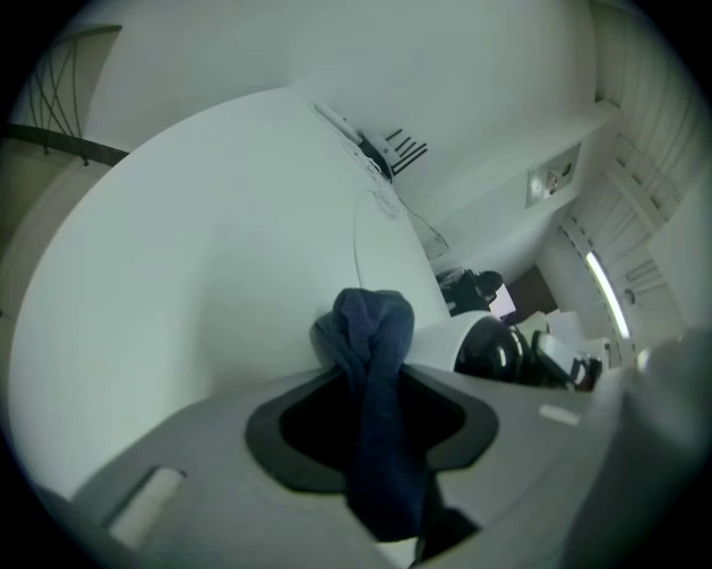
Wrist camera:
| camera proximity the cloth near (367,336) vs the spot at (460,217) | the cloth near (367,336) |
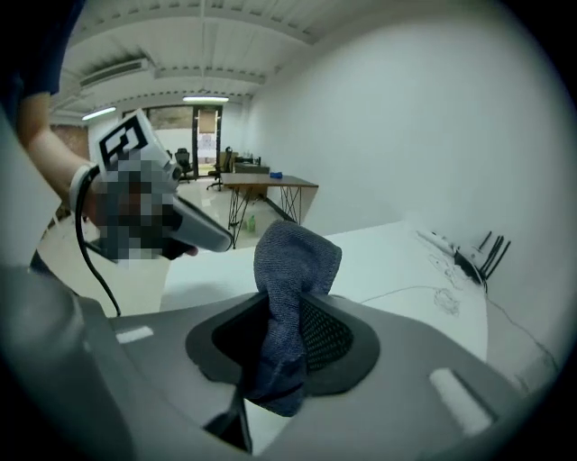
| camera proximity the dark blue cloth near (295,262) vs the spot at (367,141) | the dark blue cloth near (295,262) |
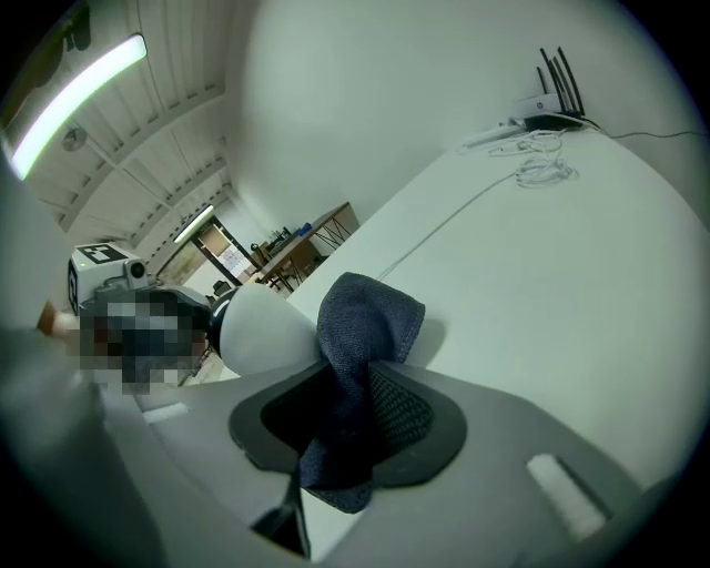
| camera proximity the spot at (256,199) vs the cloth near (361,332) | the cloth near (361,332) |
